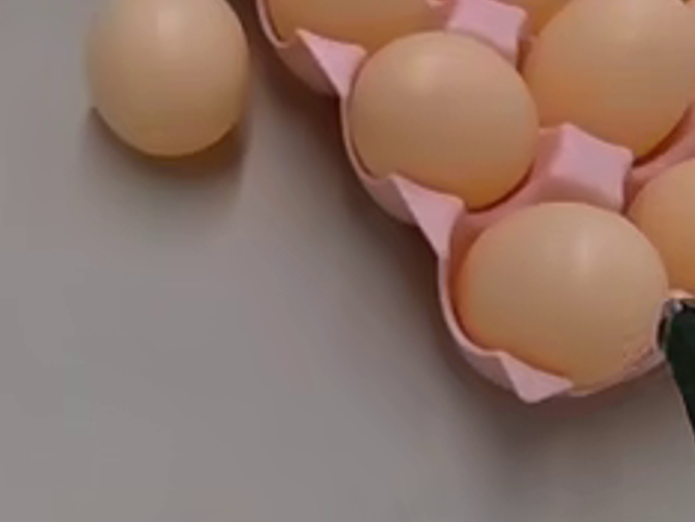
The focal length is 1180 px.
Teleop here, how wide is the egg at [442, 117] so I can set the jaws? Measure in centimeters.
I'd estimate 4.2cm.

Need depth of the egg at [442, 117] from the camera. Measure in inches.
About 9.9in.

